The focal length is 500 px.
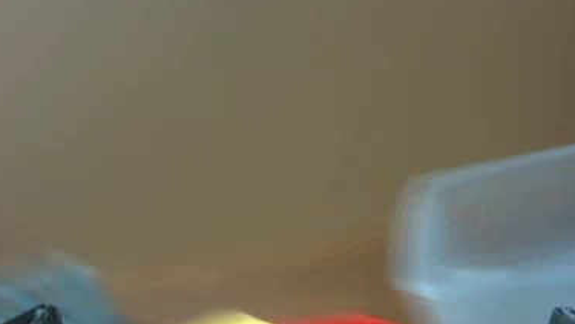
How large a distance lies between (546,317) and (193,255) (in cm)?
53.9

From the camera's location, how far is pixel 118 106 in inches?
26.93

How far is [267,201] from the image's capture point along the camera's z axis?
0.681 metres

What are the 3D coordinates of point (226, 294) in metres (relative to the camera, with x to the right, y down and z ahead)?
(-0.077, 0.167, 0.639)

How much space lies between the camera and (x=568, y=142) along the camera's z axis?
553 millimetres

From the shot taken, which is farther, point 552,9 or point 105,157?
point 105,157

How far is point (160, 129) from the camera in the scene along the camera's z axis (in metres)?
0.682

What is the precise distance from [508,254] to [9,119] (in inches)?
27.13

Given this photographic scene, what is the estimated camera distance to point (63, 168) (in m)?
0.747

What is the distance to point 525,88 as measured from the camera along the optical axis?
0.544 meters

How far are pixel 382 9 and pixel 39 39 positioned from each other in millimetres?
457

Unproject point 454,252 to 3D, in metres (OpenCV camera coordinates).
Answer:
(0.166, 0.089, 0.489)

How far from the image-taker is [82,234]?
78.5 centimetres

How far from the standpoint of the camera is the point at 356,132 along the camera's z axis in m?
0.613

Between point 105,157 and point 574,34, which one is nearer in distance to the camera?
point 574,34

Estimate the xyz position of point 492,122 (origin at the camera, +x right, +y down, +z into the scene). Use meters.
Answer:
(0.239, -0.046, 0.567)

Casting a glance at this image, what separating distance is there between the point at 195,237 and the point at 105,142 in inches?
7.34

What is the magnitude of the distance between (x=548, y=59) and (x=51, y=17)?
61.3 cm

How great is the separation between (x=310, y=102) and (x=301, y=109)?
0.052 ft

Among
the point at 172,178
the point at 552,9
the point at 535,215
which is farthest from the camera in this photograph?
the point at 172,178

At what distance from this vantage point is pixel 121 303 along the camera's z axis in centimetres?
73.7

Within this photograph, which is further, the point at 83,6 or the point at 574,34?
the point at 83,6

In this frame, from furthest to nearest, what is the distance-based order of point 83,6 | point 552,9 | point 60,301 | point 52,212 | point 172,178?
point 52,212 → point 172,178 → point 83,6 → point 60,301 → point 552,9
